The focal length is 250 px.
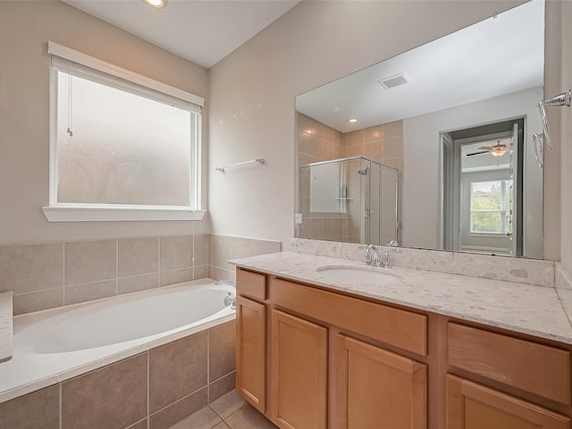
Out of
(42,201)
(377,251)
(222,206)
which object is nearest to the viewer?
(377,251)

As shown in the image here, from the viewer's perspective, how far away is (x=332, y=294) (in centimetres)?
106

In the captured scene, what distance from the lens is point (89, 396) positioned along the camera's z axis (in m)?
1.16

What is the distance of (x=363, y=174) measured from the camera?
5.23ft

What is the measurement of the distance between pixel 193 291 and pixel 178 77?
2.05 meters

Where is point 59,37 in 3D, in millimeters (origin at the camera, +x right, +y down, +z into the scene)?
(-1630, -1272, 1795)

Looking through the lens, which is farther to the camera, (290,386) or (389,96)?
(389,96)

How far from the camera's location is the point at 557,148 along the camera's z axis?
1.00 m

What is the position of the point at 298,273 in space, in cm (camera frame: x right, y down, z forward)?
(6, 29, 123)

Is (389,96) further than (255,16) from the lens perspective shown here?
No

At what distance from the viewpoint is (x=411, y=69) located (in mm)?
1383

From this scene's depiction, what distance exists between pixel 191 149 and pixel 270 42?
4.17 ft

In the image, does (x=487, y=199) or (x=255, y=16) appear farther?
(x=255, y=16)

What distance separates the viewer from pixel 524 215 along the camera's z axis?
109 centimetres

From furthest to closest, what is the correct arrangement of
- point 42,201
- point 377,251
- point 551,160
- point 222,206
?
point 222,206 > point 42,201 > point 377,251 > point 551,160

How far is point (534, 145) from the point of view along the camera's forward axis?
3.51 ft

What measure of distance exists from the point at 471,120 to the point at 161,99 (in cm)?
243

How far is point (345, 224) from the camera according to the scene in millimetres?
1665

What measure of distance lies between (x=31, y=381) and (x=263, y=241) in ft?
4.77

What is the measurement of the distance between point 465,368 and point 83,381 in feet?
5.04

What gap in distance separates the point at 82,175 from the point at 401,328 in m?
2.40

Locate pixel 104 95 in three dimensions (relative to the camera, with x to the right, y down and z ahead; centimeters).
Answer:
(-152, -99, 209)

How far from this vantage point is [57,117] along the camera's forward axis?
1.85m
